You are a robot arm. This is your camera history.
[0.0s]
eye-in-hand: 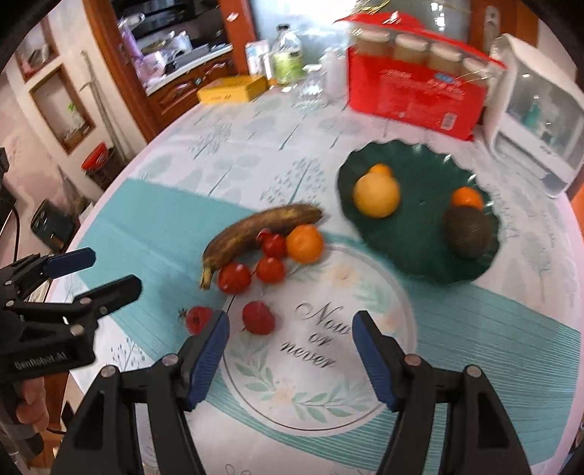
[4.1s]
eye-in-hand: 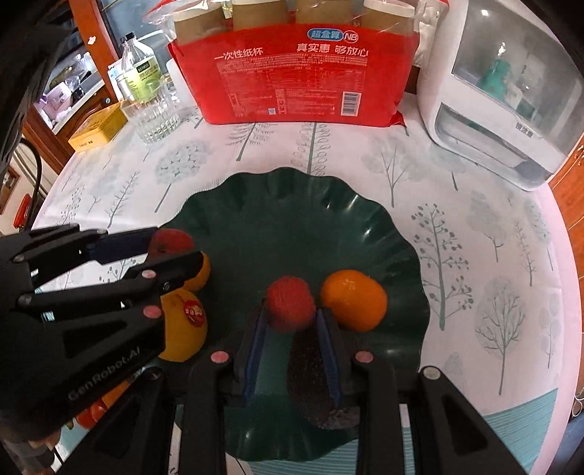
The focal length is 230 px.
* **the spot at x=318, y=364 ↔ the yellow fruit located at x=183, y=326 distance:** 8.8 cm.
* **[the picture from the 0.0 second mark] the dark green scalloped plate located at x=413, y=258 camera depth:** 22.8 cm.
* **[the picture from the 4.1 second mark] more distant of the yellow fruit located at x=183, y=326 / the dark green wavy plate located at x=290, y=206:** The dark green wavy plate.
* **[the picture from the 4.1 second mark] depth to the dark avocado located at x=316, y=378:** 10.5 cm.
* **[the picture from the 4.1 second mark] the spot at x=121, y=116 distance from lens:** 34.8 cm.
